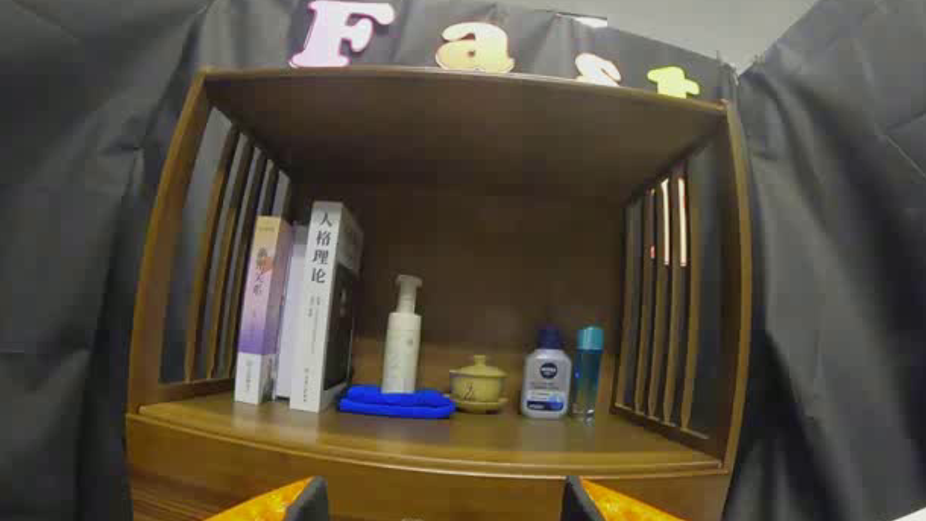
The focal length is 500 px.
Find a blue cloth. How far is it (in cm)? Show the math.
Location: (396, 401)
Opposite edges: (338, 398), (454, 406)
Apparent size = sqrt((454 - 338)**2 + (406 - 398)**2) = 116 px
Physical size ~ 13.7 cm
Distance from the camera = focal length * physical size / apparent size = 500 * 13.7 / 116 = 59.1 cm
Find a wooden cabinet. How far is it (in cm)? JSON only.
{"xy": [434, 451], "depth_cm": 40.4}
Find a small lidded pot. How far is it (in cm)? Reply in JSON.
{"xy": [478, 383], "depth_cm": 63.0}
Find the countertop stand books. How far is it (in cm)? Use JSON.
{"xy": [313, 310], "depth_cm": 54.1}
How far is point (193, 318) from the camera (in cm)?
48.7
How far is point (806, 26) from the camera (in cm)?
111.0
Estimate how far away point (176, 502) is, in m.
0.350
